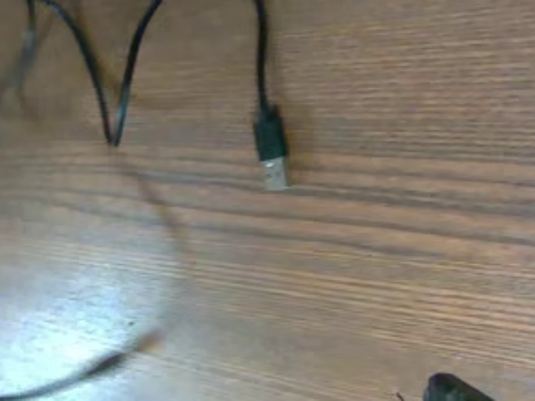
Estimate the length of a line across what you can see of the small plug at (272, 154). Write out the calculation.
Physical size: about 3.4 cm
Edges: (266, 109), (278, 188)
Size in the image = sqrt((278 - 266)^2 + (188 - 109)^2) = 80 px
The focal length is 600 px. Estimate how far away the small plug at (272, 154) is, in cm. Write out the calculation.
Depth = focal length * physical size / size in the image = 600 * 3.4 / 80 = 25.5 cm
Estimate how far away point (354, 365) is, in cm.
24.5
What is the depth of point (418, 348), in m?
0.23
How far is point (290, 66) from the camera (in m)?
0.24
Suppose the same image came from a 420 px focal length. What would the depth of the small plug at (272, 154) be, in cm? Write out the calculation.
Depth = focal length * physical size / size in the image = 420 * 3.4 / 80 = 17.9 cm
